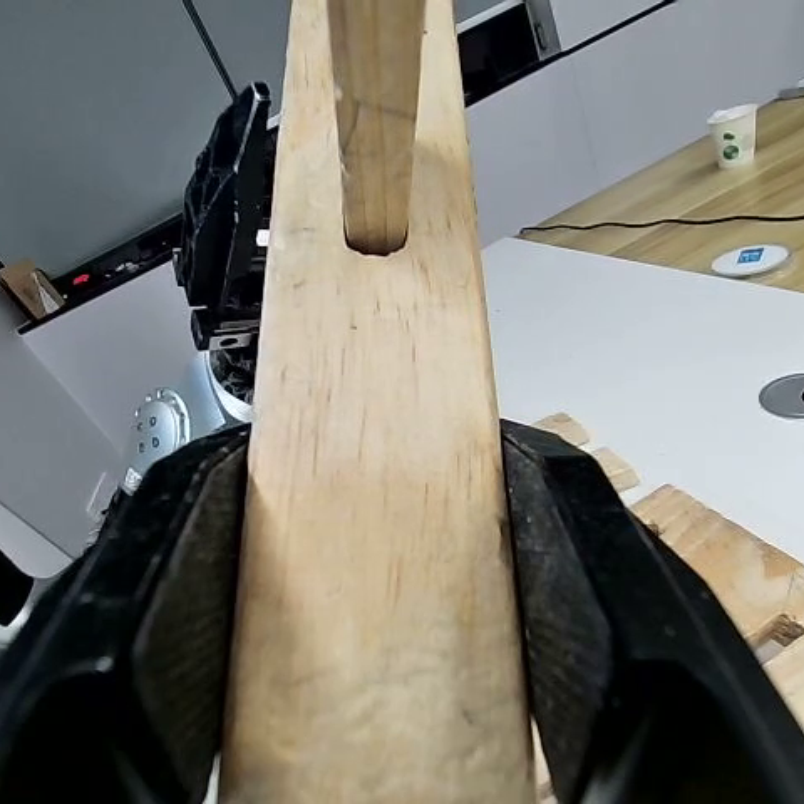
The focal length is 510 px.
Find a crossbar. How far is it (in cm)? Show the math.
Position in the image: (382, 101)
Edge pixels: (337, 128), (414, 128)
Size in the image = 414 - 337 = 77 px
Physical size ~ 1.2 cm
Distance from the camera = focal length * physical size / size in the image = 510 * 1.2 / 77 = 7.9 cm
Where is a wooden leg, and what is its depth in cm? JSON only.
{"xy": [374, 335], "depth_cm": 8.9}
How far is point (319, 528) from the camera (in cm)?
7.6
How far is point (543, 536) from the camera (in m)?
0.07
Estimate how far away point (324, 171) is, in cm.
10.6
